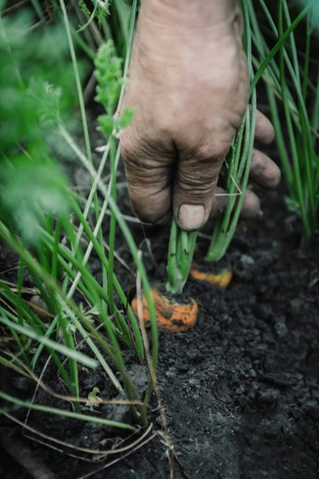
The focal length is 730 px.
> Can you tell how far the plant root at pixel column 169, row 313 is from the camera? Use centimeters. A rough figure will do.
Close to 46 centimeters.
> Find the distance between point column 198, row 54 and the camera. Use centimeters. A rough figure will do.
That's 37 centimeters.
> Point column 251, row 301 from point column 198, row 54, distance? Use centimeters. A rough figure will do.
Around 19 centimeters, point to point.
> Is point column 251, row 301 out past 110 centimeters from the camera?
No
